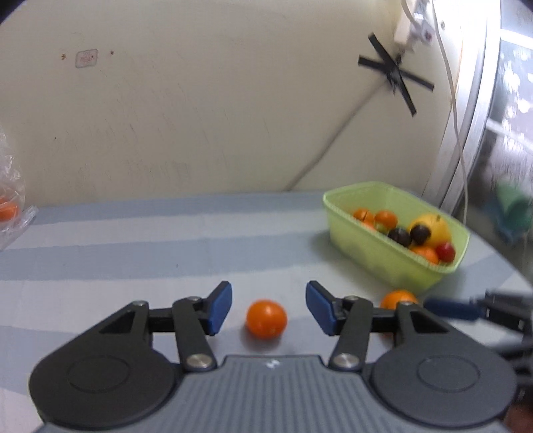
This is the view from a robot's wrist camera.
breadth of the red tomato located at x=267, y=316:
29mm
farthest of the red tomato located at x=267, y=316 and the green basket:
the green basket
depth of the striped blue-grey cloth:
200mm
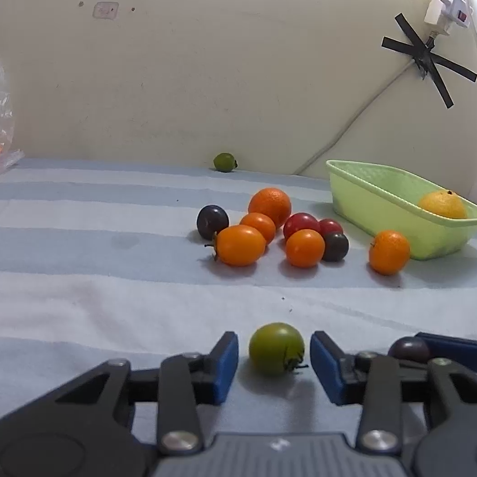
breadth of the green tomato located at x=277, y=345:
26mm
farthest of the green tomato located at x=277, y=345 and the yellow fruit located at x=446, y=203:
the yellow fruit
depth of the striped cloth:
186mm
